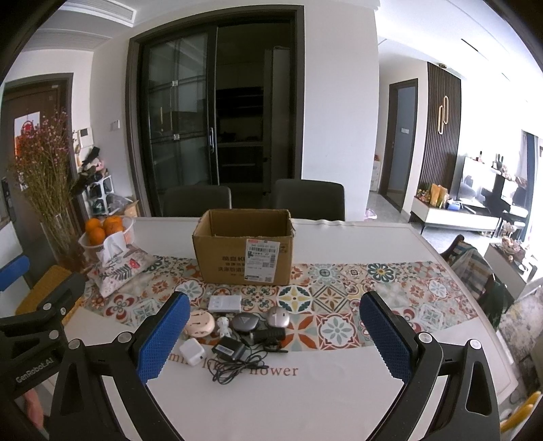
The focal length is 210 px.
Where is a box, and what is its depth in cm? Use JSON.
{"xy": [240, 247], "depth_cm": 47.4}
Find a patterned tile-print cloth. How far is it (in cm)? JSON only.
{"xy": [321, 299], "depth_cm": 49.6}
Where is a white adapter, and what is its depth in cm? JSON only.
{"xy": [191, 349], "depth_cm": 33.3}
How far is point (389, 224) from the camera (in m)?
0.858
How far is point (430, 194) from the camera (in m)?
2.137
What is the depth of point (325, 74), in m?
1.195
